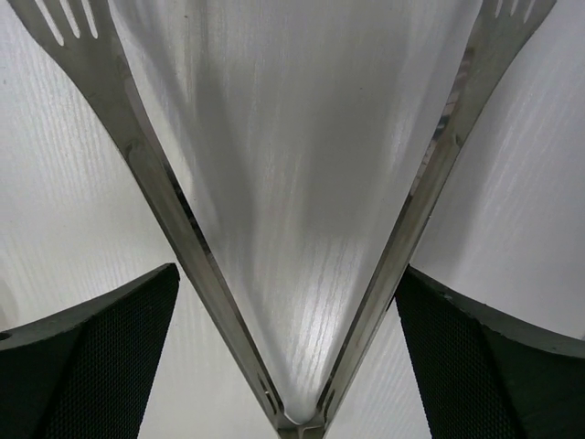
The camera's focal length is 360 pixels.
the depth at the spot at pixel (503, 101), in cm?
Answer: roughly 11.1 centimeters
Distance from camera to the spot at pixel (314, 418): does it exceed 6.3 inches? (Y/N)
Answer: Y
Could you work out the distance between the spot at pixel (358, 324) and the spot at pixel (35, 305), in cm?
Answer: roughly 16.2 centimeters
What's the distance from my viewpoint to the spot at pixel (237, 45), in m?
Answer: roughly 0.110 meters
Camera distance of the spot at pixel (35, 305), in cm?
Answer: roughly 18.0 centimeters
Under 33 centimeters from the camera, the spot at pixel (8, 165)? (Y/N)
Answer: Y
